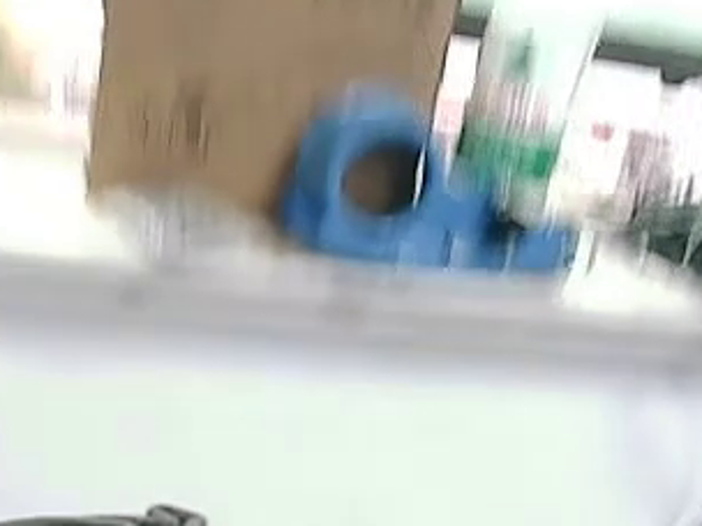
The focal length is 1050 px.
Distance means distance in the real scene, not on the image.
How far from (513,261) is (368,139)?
13.5 centimetres

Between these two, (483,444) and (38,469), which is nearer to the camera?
(38,469)

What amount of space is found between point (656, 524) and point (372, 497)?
8.42 inches

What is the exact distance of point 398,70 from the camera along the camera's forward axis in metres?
0.648

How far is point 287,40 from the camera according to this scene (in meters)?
0.622

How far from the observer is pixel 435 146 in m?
0.645

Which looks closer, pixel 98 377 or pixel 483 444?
pixel 98 377

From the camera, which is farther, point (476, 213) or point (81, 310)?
point (476, 213)

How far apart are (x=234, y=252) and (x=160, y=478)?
148mm

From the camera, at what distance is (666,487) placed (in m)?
0.741

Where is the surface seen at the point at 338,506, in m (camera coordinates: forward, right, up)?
(0.675, -0.008, -0.158)

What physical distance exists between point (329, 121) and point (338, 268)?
86 mm

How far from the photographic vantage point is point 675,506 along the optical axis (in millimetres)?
749

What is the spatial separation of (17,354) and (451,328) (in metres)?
0.262

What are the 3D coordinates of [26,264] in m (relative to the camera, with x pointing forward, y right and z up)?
(0.571, -0.179, 0.000)

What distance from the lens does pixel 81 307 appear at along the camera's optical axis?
0.588 meters

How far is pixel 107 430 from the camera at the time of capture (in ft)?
2.015

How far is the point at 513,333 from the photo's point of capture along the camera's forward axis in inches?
26.29

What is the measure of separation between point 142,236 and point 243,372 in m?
0.101

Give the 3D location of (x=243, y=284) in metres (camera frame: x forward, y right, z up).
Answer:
(0.603, -0.062, -0.012)

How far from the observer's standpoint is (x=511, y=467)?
702 mm
